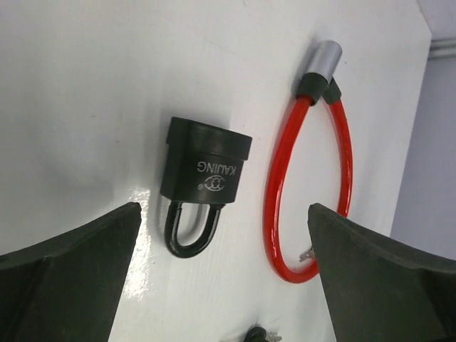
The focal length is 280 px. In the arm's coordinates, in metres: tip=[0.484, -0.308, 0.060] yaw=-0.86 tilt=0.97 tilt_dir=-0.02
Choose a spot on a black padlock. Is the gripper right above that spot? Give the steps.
Black padlock: pixel (206, 157)
Spot straight below the gripper: (197, 200)
Error right in the image ≈ 0.006 m
Error up in the image ≈ 0.025 m
Image right, in the arm's axes = (cos(yaw), sin(yaw)) = (cos(-0.86), sin(-0.86)) = (0.652, -0.758)
Image up, in the arm's axes = (-sin(yaw), cos(yaw)) = (0.758, 0.652)
Move = error right * image right + error up * image up = 0.006 * (0.652, -0.758) + 0.025 * (0.758, 0.652) = (0.023, 0.012) m
Goal = tip + move = (0.484, -0.308) + (0.023, 0.012) = (0.507, -0.296) m
Distance to move = sqrt(0.023^2 + 0.012^2) = 0.026 m
Lined up (within 0.02 m)? 0.026 >= 0.02, so no
